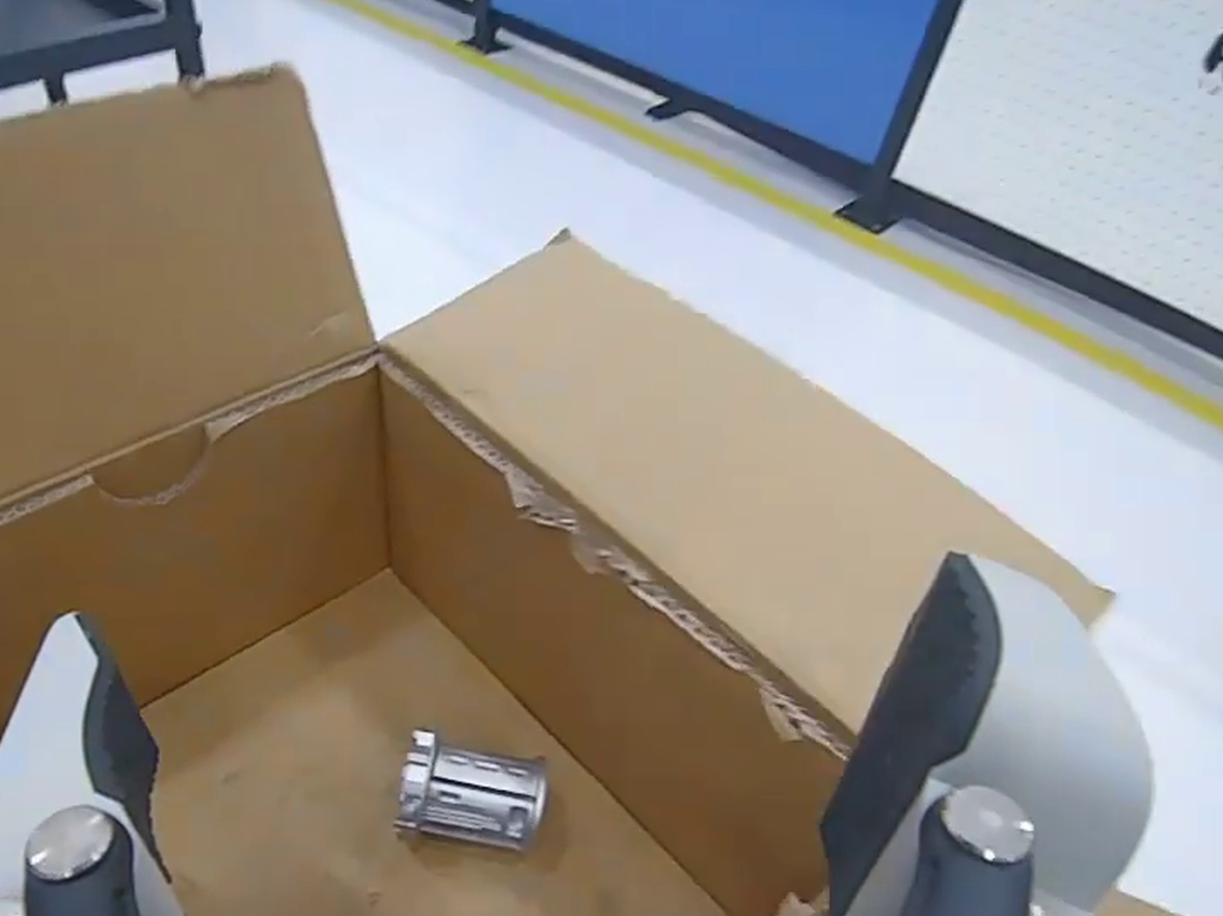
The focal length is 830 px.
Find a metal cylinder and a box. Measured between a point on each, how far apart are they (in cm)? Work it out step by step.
Metal cylinder: at (460, 795), depth ≈ 36.4 cm
Box: at (60, 360), depth ≈ 30.6 cm
Offset in the image plane ≈ 23.3 cm
Depth offset = 36.4 - 30.6 = 5.8 cm
Straight-line distance = √(offset in the image plane² + depth offset²) = √(23.3² + 5.8²) = 24.0 cm
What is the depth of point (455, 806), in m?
0.364
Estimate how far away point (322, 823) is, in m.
0.386
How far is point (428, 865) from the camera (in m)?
0.376
